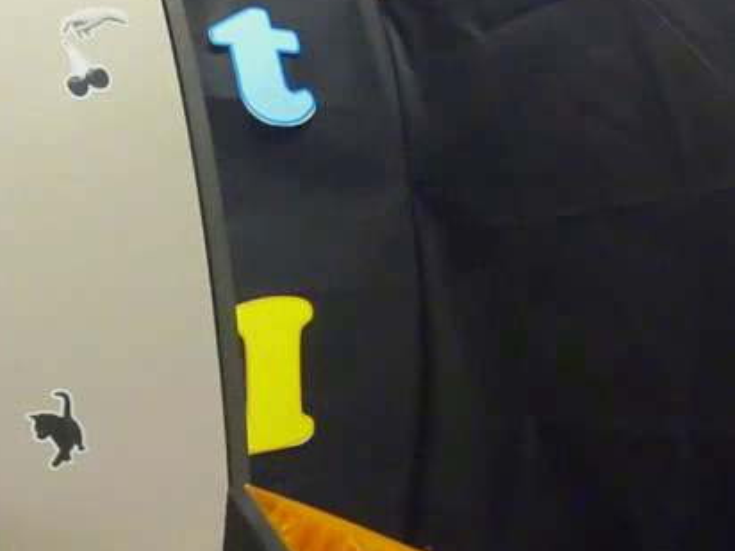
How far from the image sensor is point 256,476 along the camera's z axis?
104.1 cm

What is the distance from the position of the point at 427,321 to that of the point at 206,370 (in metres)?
0.87

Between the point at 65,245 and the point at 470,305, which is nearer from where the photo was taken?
the point at 65,245

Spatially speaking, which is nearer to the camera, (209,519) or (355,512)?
(209,519)

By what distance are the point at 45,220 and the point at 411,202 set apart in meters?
0.99

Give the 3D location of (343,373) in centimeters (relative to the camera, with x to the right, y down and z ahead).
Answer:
(-4.0, 21.8, 115.1)

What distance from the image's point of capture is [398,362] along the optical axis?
122.9cm

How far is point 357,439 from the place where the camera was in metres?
1.17

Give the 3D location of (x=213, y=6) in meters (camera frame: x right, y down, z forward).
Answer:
(-0.265, -0.626, 1.038)

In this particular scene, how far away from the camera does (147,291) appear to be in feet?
1.30

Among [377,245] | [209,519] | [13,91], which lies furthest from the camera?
[377,245]

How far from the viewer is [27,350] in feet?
1.08

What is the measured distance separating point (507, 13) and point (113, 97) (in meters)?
0.86

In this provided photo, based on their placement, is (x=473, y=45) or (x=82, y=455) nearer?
(x=82, y=455)

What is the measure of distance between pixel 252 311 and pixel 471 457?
1.945 ft

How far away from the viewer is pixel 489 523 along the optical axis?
3.624 feet

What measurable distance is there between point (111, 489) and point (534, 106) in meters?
0.94

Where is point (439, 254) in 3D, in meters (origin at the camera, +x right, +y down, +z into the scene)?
(0.160, -0.048, 1.243)

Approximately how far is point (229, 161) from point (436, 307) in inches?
21.87

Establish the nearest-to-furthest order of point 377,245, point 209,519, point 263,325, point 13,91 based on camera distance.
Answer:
point 13,91, point 209,519, point 263,325, point 377,245

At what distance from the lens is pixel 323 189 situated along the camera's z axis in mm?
1142

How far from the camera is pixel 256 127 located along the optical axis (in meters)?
1.06

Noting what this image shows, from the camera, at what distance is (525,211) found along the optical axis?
1043mm
